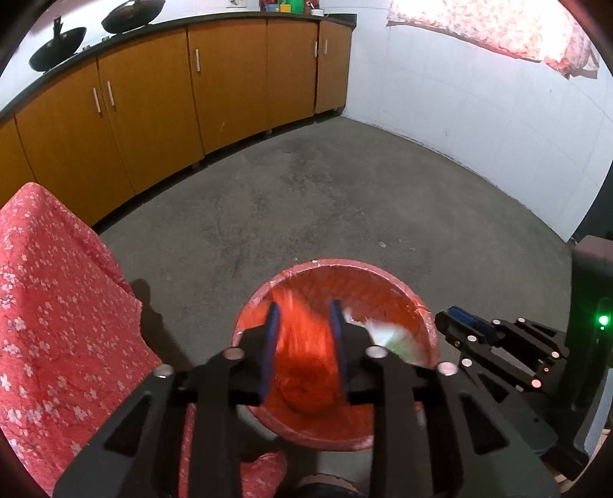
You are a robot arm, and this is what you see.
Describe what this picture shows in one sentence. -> A black gripper is held over a round reddish container on a grey floor, with brown cabinets along a counter behind it and a red floral cloth on the left.
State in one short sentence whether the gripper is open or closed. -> The gripper is open.
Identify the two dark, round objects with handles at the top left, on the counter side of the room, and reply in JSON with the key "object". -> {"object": "pans"}
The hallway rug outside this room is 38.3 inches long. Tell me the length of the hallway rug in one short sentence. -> The hallway rug is 38.3 inches long.
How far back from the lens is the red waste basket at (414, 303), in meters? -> 0.319
